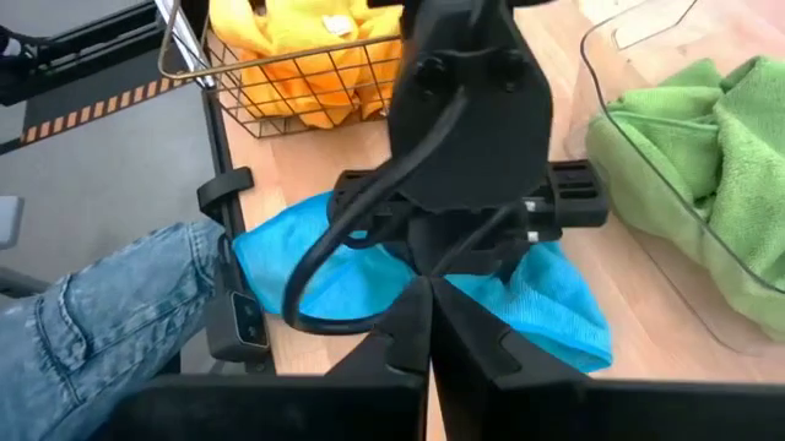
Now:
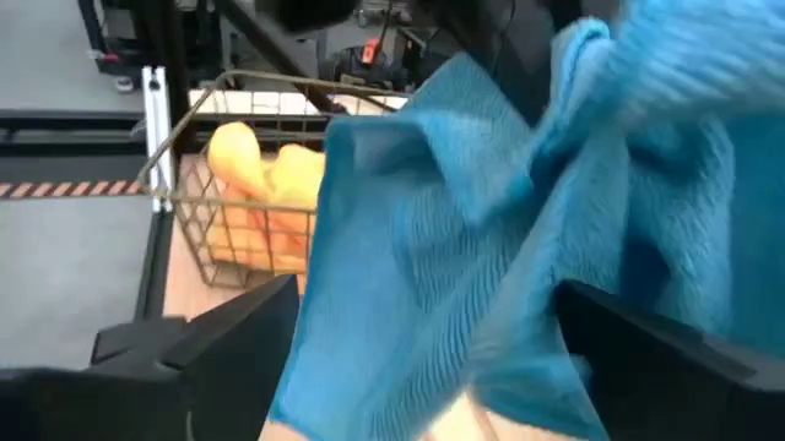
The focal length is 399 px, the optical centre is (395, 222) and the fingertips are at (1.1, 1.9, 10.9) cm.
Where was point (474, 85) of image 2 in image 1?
out of view
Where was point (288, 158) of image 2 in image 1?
[273, 7]
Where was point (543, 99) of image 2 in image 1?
out of view
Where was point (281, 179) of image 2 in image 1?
[274, 29]
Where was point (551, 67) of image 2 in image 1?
out of view
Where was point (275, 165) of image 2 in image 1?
[267, 18]
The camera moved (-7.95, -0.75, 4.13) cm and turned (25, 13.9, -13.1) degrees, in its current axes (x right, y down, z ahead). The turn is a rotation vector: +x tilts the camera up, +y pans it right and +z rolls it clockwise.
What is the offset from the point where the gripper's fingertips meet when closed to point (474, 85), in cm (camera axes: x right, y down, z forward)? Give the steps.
Match in image 1: out of view, so can't triangulate
Depth ≈ 12.6 cm
Right of the camera = (x - centre x) * depth / focal length = (474 - 395) * 12.6 / 399 = 2.5 cm
Down from the camera = (y - centre y) * depth / focal length = (85 - 222) * 12.6 / 399 = -4.3 cm
Offset = (right, down, depth) - fingertips = (2.5, -4.3, 12.6) - (1.1, 1.9, 10.9) = (1.4, -6.2, 1.7) cm
Between the fingers? no
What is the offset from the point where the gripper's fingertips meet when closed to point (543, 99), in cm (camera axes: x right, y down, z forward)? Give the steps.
Match in image 1: out of view, so can't triangulate
Depth ≈ 10.6 cm
Right of the camera = (x - centre x) * depth / focal length = (543 - 395) * 10.6 / 399 = 3.9 cm
Down from the camera = (y - centre y) * depth / focal length = (99 - 222) * 10.6 / 399 = -3.3 cm
Offset = (right, down, depth) - fingertips = (3.9, -3.3, 10.6) - (1.1, 1.9, 10.9) = (2.8, -5.2, -0.3) cm
Between the fingers? no
